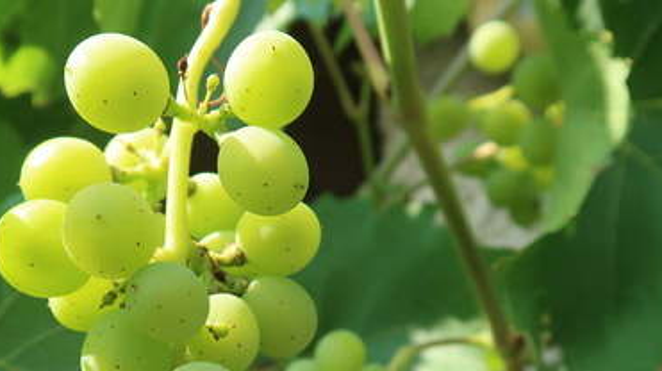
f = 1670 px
Q1. Distance of the green grape seen at 116,82 from the lens? Tell me briefly.
A1. Close to 24.8 centimetres.

Q2. Distance of the grape bunch seen at 170,277 from the lens? Tell me briefly.
A2. Close to 24.1 centimetres.

Q3. Distance of the spot at pixel 559,305 from the lens? Tell me briefly.
A3. Close to 39.0 centimetres.

